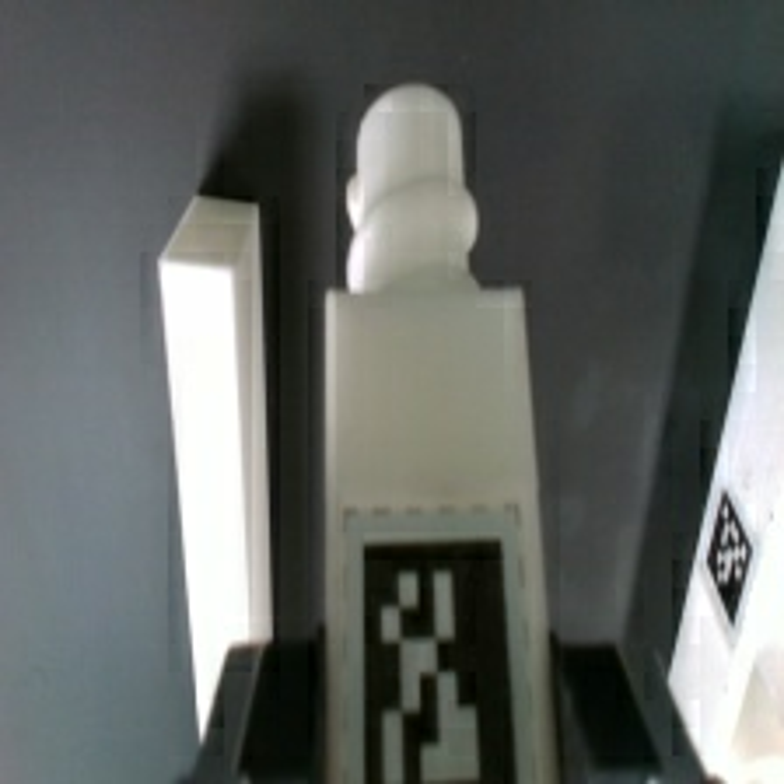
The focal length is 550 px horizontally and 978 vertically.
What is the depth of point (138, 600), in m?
0.232
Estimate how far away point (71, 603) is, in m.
0.233
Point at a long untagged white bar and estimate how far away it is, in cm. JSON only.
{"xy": [211, 274], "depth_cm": 16.3}
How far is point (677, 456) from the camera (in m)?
0.204
